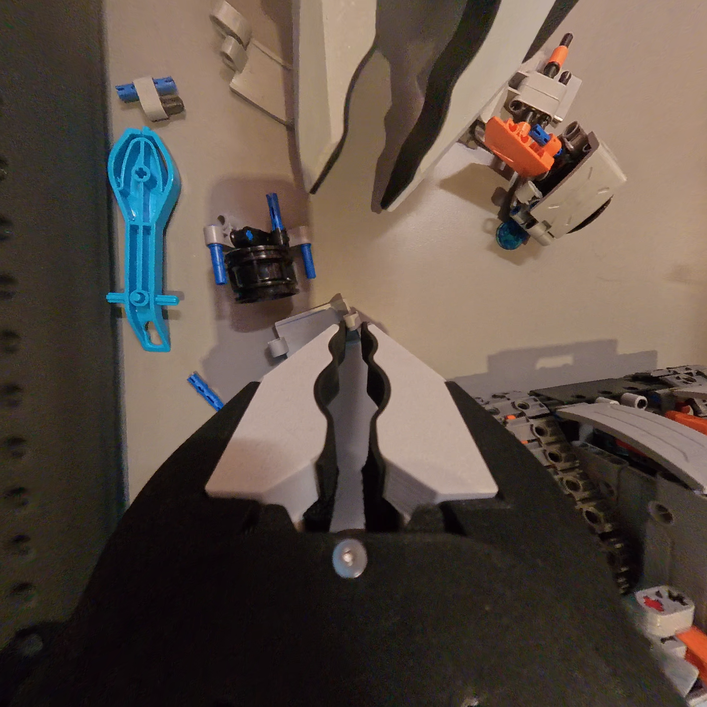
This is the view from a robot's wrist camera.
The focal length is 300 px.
From the viewpoint of this photo, the surface at x=0, y=27 is 0.107 metres away.
As the crow flies, the surface at x=357, y=359 to the surface at x=400, y=223 is 0.077 metres.
The z-distance from the camera to the surface at x=322, y=20 is 0.078 metres.
Measured from the camera, the surface at x=86, y=263 is 0.125 metres away.
The depth of the surface at x=191, y=45 is 0.134 metres.
